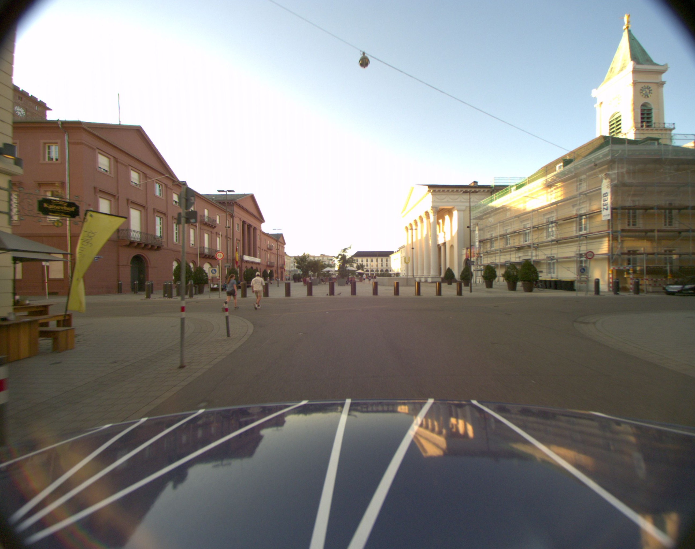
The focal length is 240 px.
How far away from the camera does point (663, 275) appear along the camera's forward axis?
71.8 ft

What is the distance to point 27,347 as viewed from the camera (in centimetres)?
470

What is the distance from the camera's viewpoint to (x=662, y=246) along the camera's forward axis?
72.2 feet

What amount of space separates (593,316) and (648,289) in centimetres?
2030

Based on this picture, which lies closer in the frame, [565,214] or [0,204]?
[0,204]

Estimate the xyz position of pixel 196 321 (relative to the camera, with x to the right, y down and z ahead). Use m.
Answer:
(-5.86, 1.71, 9.37)

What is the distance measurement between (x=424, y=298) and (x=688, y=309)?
39.5ft

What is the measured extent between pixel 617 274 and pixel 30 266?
36.8 meters

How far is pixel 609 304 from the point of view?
44.9ft

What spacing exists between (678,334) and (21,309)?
1849 centimetres

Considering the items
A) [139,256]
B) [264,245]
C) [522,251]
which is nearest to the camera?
[139,256]

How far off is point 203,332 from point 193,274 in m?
17.3

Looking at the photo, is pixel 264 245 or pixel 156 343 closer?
pixel 156 343

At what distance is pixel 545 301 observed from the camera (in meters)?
15.1

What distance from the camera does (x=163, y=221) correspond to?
2959cm

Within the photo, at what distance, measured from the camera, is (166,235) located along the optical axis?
3003 centimetres

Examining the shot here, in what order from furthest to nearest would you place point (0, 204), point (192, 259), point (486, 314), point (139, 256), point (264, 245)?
1. point (264, 245)
2. point (192, 259)
3. point (139, 256)
4. point (486, 314)
5. point (0, 204)

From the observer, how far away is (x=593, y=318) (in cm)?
964

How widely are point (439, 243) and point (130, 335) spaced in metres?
59.5

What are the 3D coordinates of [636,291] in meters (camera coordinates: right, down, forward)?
(21.22, 1.07, 18.03)

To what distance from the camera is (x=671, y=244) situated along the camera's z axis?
866 inches

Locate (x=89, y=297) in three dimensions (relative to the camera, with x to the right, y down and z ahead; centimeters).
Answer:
(-2081, 166, 1956)

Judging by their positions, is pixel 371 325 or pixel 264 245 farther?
pixel 264 245
